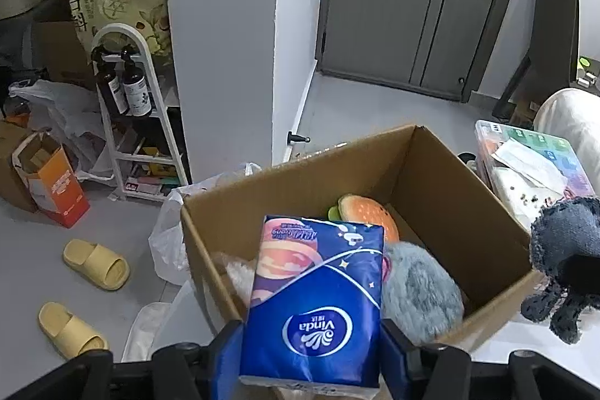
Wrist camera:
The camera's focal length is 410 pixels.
If the blue Vinda tissue pack is nudged a bit to the left in the camera view, does the horizontal gap between it and the toy shrink?
Answer:
no
To set a cup down right next to the toy, which side of the image should it go on, left or right?
Answer:
right
